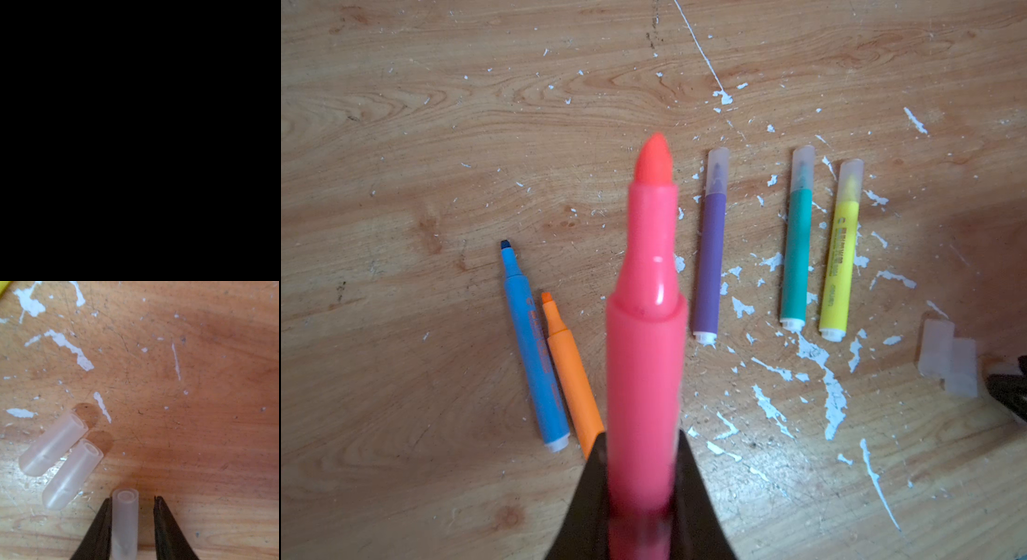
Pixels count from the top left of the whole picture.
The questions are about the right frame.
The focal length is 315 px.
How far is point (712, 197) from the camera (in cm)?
22.3
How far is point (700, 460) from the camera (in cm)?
19.3
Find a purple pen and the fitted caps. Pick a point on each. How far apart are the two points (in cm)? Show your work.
Purple pen: at (709, 262), depth ≈ 21.3 cm
Fitted caps: at (717, 167), depth ≈ 23.1 cm
Gap in the image plane ≈ 6.6 cm
Depth gap = 23.1 - 21.3 = 1.8 cm
Distance = √(gap in the image plane² + depth gap²) = √(6.6² + 1.8²) = 6.8 cm
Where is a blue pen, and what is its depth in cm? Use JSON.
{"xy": [534, 348], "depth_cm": 18.7}
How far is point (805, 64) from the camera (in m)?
0.280
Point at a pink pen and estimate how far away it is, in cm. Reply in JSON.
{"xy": [646, 300], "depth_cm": 5.2}
